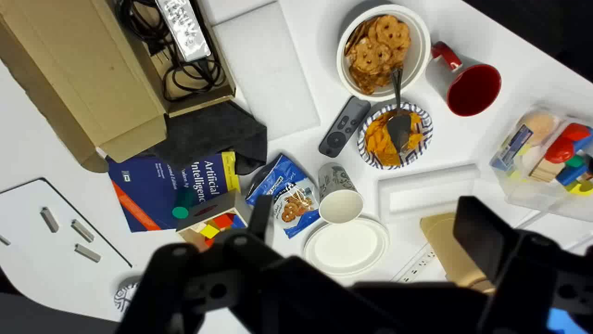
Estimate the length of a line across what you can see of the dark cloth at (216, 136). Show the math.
Actual size ~ 17.7 cm
Edges: (167, 133), (267, 140)
Apparent size = sqrt((267 - 167)**2 + (140 - 133)**2) = 100 px
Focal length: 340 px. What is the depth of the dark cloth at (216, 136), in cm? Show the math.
Distance from the camera = focal length * actual size / apparent size = 340 * 17.7 / 100 = 60.2 cm
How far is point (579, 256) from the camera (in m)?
0.113
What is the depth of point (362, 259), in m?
0.915
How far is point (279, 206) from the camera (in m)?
0.750
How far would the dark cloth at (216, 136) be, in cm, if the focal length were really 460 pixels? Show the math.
Distance from the camera = focal length * actual size / apparent size = 460 * 17.7 / 100 = 81.4 cm
